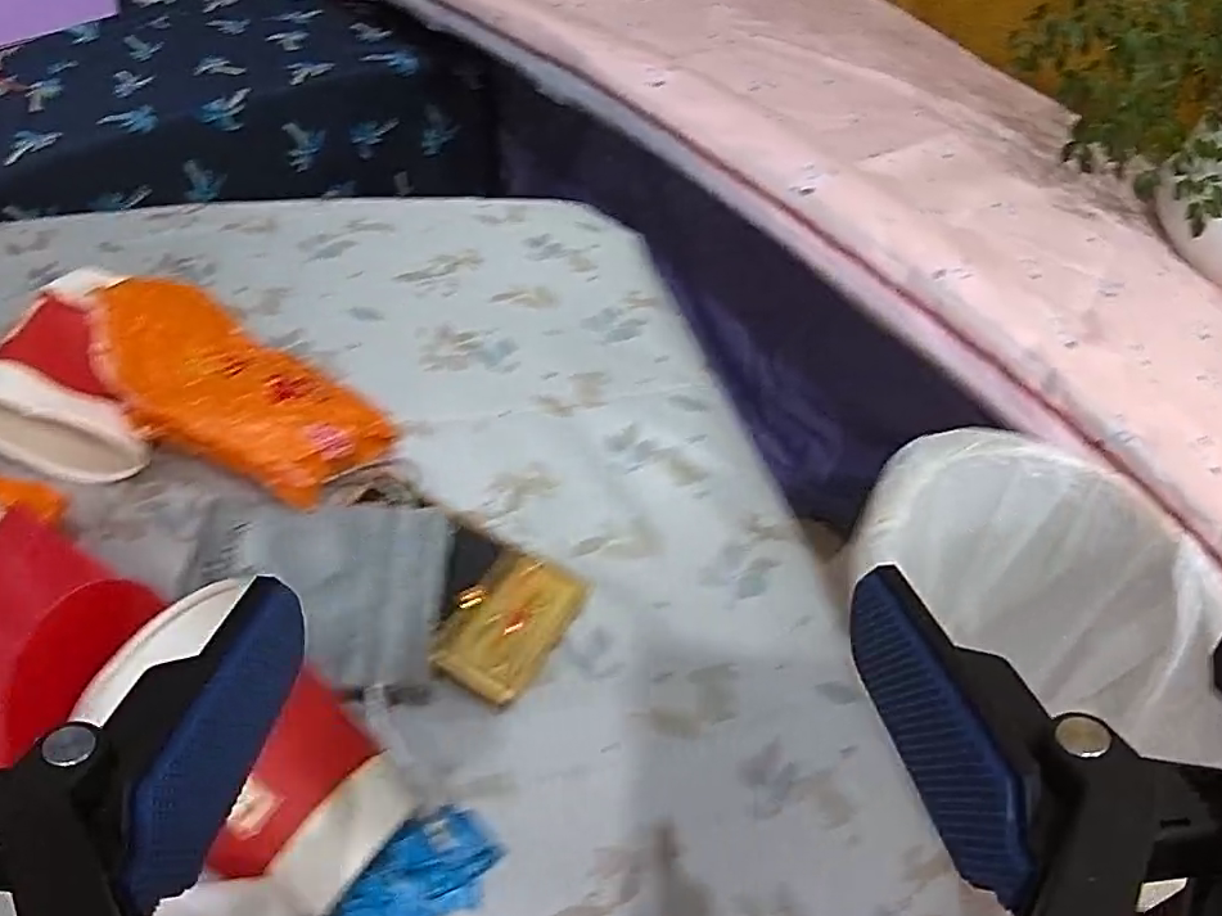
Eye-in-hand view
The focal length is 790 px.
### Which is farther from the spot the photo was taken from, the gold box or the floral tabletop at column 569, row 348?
The floral tabletop is deeper.

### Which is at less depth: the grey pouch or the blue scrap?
The blue scrap is the nearer one.

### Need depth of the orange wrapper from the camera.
Somewhere near 11.0 in.

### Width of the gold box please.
That'd be about 1.6 in.

